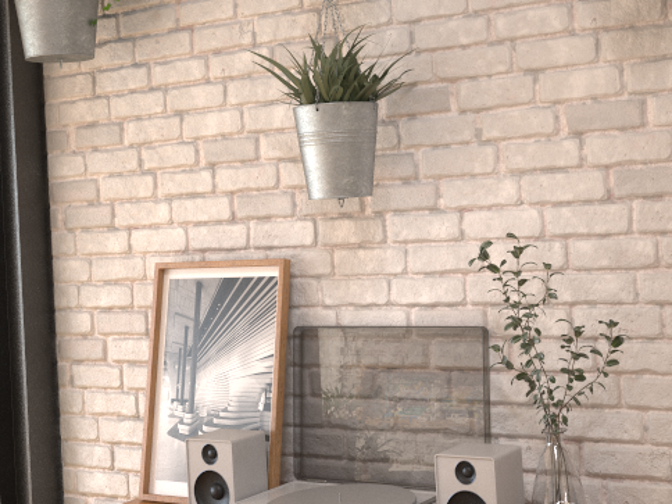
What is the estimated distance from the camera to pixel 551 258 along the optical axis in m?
2.59

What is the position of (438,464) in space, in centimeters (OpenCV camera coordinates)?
(20, 42, 247)

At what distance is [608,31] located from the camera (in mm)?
2483

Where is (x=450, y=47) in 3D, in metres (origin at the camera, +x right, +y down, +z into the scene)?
(0.25, -0.45, 2.70)

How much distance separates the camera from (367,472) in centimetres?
286

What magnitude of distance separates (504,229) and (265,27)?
808 millimetres

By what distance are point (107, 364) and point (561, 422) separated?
138 centimetres

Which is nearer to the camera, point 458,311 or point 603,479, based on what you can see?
point 603,479

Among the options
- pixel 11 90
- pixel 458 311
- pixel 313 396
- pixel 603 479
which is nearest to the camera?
pixel 603 479

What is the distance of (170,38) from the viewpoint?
10.4 feet

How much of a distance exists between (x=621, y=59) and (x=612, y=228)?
349 millimetres

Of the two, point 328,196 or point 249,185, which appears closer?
point 328,196

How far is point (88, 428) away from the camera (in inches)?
135

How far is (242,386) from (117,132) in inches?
31.1

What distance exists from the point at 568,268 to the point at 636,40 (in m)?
0.50

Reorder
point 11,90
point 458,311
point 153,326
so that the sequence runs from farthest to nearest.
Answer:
1. point 11,90
2. point 153,326
3. point 458,311

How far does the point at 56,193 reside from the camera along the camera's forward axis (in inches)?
135

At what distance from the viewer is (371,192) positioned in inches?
105

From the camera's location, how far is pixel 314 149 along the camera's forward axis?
8.58ft

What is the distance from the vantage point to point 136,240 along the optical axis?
10.7ft

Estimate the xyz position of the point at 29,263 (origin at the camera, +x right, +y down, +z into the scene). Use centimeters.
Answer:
(-83, 3, 342)

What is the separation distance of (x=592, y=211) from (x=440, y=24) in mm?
549
